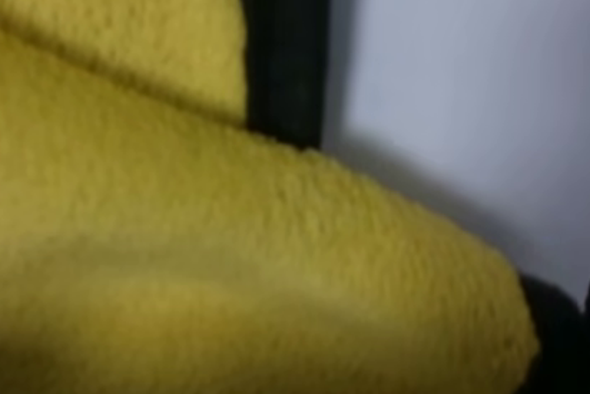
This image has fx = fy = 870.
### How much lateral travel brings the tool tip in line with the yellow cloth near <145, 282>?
Left: 1.2 centimetres

